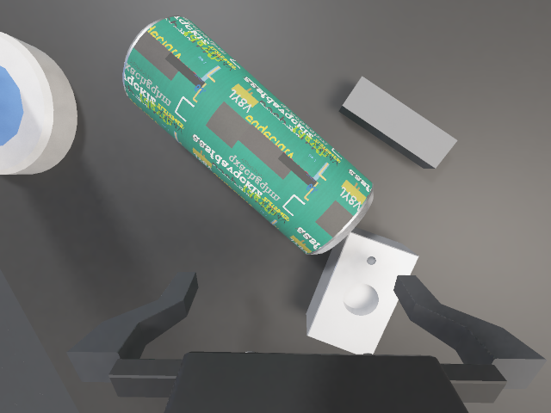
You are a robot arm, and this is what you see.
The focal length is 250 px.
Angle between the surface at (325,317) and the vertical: 90 deg
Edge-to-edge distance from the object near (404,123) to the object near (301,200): 2.4cm
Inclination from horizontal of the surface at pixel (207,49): 48 deg
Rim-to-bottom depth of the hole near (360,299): 0.8cm
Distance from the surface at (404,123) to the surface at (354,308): 11.4cm
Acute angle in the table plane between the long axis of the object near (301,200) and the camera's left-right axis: 41 deg
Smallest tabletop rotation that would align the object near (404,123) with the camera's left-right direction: 34 deg
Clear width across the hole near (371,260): 0.5cm
